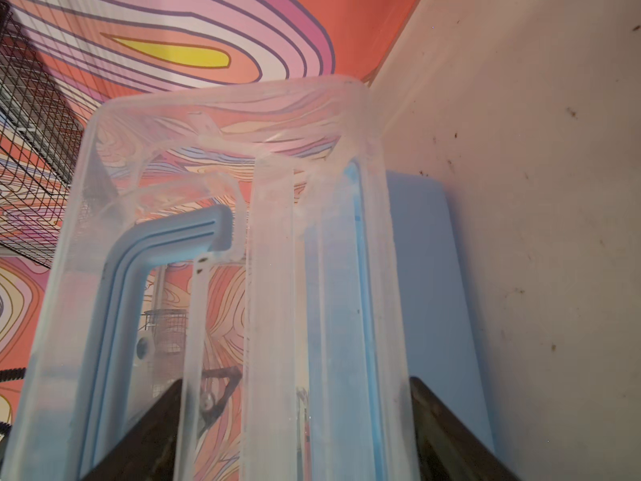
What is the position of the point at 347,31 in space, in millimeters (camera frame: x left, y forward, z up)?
(-30, 319, 229)

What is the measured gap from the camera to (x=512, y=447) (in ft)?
0.54

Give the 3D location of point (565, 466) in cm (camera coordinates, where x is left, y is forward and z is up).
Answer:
(-11.6, 14.2, -10.1)

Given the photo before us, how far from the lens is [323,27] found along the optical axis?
0.31 m

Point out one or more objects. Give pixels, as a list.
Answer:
- blue handle (172, 233)

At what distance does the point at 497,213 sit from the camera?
181 millimetres

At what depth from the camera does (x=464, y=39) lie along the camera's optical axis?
21.3cm

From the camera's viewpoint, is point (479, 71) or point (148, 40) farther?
point (148, 40)

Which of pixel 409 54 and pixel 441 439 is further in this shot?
pixel 409 54

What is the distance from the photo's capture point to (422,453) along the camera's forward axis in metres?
0.08

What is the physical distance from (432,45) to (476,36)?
0.05 metres

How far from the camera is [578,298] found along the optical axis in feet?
0.46

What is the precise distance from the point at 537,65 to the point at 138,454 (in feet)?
0.79

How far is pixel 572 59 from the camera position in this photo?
0.15 metres

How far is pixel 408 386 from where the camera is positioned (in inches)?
3.02

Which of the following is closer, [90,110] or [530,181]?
[530,181]

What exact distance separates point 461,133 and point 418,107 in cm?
6.2
